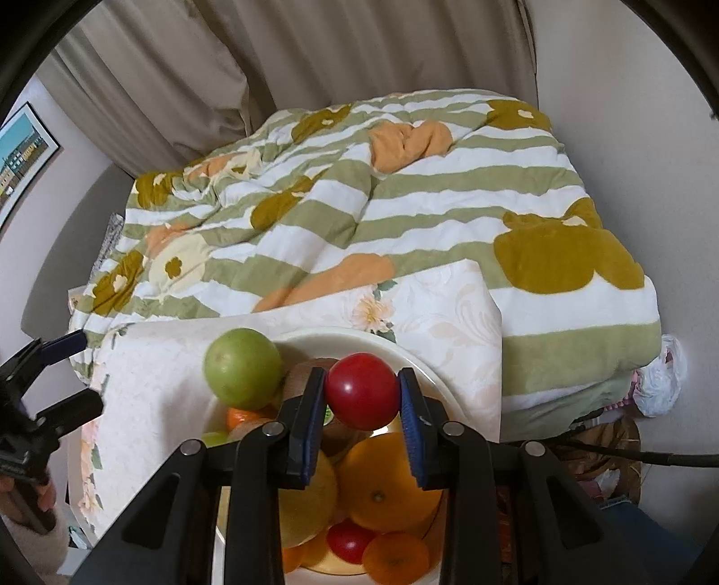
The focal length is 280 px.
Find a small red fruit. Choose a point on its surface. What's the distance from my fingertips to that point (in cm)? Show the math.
Where the fingertips would meet: at (362, 383), depth: about 12.9 cm
Small red fruit: at (360, 384), depth: about 10.3 cm
Ahead = object depth - fingertip depth = 10.3 - 12.9 = -2.6 cm
Right of the fingertips: about -0.1 cm
Down from the fingertips: about -0.7 cm
Straight-line distance = sqrt(ahead^2 + right^2 + down^2) = sqrt((-2.6)^2 + (-0.1)^2 + (-0.7)^2) = 2.7 cm
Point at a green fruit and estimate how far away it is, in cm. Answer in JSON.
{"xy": [243, 364], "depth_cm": 14.8}
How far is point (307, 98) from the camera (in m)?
0.944
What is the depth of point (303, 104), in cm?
96.6
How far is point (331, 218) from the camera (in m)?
0.511
